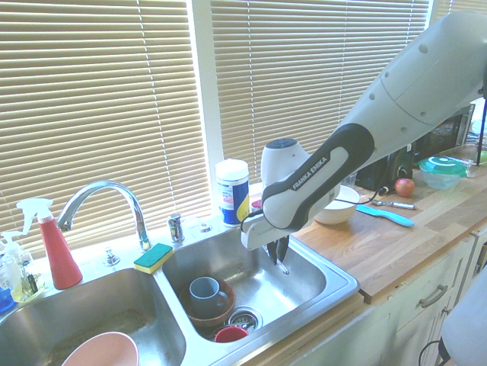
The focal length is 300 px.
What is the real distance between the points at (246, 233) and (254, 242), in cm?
3.4
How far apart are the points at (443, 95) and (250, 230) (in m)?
0.448
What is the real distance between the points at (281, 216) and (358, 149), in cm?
18.2
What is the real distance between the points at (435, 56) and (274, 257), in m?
0.572
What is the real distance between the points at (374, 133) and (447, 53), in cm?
12.0
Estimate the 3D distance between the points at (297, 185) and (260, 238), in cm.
25.2
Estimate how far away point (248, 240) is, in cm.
69.9
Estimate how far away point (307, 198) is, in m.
0.501
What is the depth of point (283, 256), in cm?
79.9
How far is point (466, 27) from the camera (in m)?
0.339
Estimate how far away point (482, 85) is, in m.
0.359
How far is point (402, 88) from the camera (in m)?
0.394
